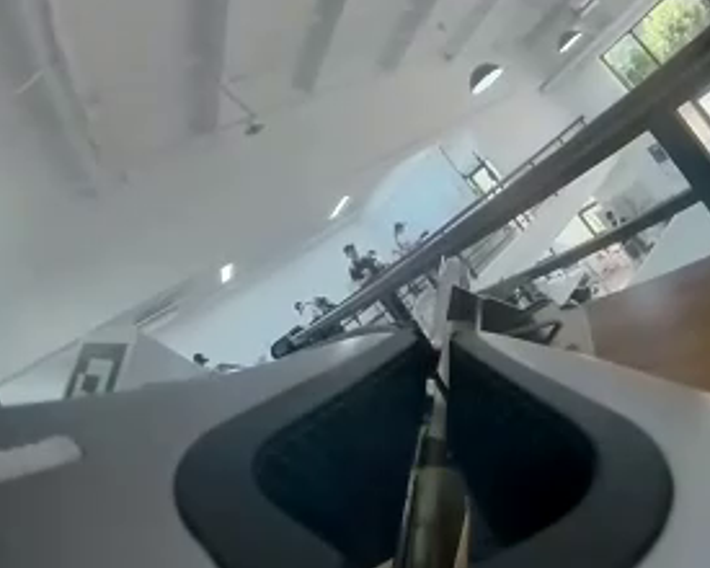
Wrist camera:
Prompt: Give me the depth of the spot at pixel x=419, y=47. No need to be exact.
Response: around 4.6 m

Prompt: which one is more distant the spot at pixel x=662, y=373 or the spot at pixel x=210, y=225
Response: the spot at pixel x=210, y=225

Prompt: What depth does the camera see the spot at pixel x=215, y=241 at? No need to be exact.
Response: around 4.8 m

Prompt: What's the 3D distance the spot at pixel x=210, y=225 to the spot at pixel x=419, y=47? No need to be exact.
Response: around 3.6 m

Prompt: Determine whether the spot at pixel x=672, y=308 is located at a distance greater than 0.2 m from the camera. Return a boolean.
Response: true

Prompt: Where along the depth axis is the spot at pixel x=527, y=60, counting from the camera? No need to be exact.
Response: around 5.3 m

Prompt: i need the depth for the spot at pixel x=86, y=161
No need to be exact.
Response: around 3.6 m

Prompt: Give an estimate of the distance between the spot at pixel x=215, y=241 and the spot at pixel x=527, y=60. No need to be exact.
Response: around 5.5 m

